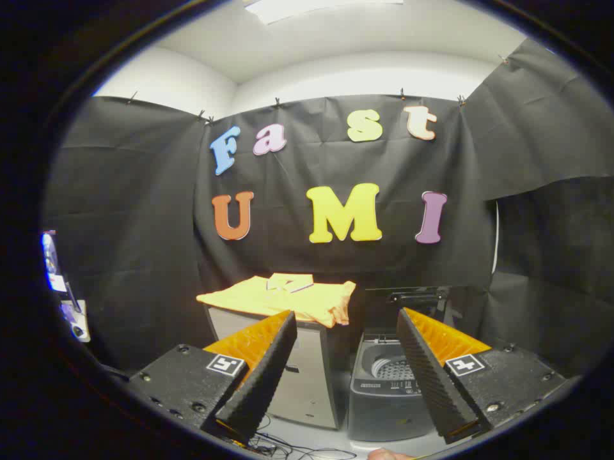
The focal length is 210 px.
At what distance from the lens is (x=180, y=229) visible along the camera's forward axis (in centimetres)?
105.0

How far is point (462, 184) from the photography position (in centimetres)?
75.5

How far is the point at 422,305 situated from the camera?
522 mm

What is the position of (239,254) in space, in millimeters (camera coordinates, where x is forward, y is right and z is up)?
(1132, -393, -157)

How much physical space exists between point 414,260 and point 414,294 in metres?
0.379

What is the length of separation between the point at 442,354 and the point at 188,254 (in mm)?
1313

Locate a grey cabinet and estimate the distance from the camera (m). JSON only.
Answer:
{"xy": [309, 377], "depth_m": 0.417}

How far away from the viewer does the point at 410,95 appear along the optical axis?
31.97 inches

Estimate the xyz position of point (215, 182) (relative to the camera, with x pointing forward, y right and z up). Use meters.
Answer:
(1.160, -0.581, 0.331)

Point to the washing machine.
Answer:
(391,383)

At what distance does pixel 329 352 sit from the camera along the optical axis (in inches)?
16.15

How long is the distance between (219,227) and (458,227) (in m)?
1.294

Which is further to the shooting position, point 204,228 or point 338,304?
point 204,228

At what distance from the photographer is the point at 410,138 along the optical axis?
2.713 ft

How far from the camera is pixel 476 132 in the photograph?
2.090ft

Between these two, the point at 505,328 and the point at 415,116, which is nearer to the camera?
the point at 505,328

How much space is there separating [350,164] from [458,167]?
0.551 meters

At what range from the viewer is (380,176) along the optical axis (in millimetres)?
887

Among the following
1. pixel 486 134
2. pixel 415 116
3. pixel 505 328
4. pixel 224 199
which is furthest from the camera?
pixel 224 199
